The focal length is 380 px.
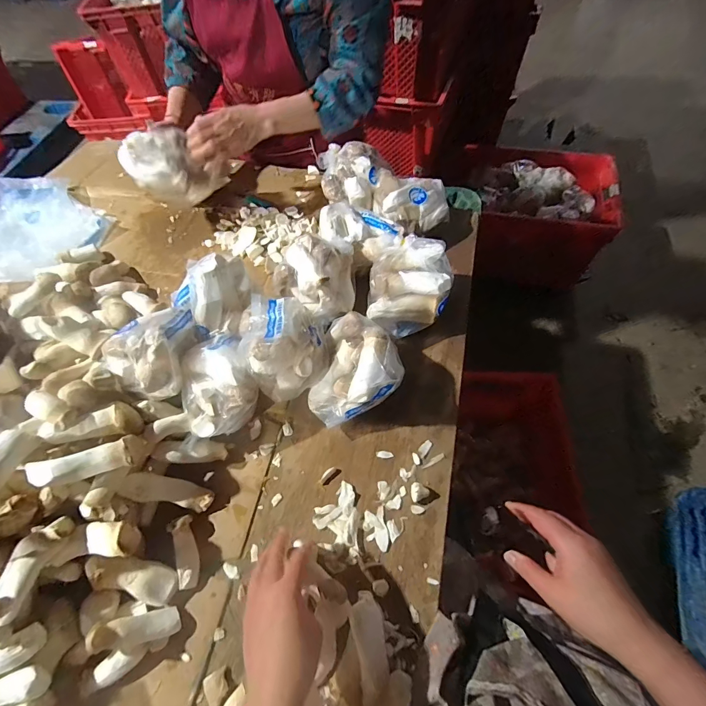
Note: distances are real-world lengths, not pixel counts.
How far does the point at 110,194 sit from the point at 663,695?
1.208 metres

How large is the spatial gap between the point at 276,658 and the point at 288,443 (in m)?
0.287

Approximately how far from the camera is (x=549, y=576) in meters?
0.356

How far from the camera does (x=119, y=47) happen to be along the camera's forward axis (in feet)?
4.655

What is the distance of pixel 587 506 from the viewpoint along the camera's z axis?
1066 millimetres

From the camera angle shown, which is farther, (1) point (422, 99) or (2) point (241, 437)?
(1) point (422, 99)

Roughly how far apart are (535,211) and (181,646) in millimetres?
1528

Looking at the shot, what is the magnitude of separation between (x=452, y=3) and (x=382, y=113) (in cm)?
31.7

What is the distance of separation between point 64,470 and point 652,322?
1884 millimetres

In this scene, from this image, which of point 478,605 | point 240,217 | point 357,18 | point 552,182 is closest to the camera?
point 478,605

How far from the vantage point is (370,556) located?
50.4cm

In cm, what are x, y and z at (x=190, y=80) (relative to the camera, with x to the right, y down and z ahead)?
(-34.7, -58.3, 81.2)

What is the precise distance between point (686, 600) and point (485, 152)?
5.178 feet

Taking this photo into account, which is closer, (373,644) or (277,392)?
(373,644)

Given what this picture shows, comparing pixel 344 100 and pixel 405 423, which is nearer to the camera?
pixel 405 423

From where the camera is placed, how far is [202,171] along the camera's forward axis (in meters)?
0.709

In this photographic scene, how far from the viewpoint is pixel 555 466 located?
111.4 cm

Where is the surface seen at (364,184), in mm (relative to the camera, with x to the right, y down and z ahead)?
(23, -331, 747)

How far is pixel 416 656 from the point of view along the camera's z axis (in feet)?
1.454

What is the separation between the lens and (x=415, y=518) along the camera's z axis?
524mm

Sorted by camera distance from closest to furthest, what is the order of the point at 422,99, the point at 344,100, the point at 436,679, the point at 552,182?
the point at 436,679 → the point at 344,100 → the point at 422,99 → the point at 552,182

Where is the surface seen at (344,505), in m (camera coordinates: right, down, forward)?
(-0.012, 0.216, 0.536)

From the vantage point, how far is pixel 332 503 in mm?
543
